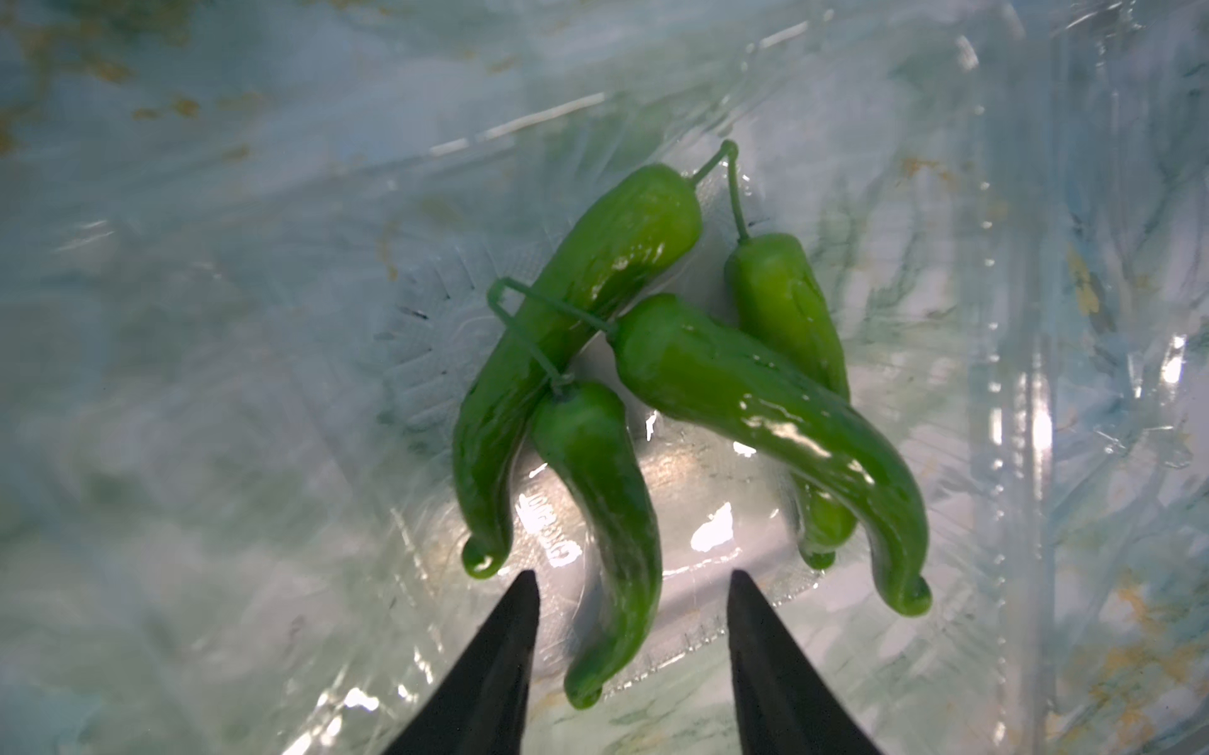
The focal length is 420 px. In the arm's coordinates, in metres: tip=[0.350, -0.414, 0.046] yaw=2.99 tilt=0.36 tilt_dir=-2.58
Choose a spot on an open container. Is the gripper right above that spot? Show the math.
Open container: pixel (314, 406)
Spot straight below the gripper: (614, 571)
Gap right in the picture ~ -0.066 m
Gap up in the picture ~ 0.039 m
Picture right, in the arm's axes = (cos(yaw), sin(yaw)) = (cos(2.99), sin(2.99)) = (-0.989, 0.151)
Picture up, in the arm's axes = (-sin(yaw), cos(yaw)) = (-0.151, -0.989)
Move = gap right * picture right + gap up * picture up = -0.066 * (-0.989, 0.151) + 0.039 * (-0.151, -0.989) = (0.059, -0.049) m
Goal = tip + move = (0.350, -0.414) + (0.059, -0.049) = (0.409, -0.463) m
Distance to move = sqrt(0.059**2 + (-0.049)**2) = 0.077 m
Lined up (within 0.02 m)? 0.077 >= 0.02, so no
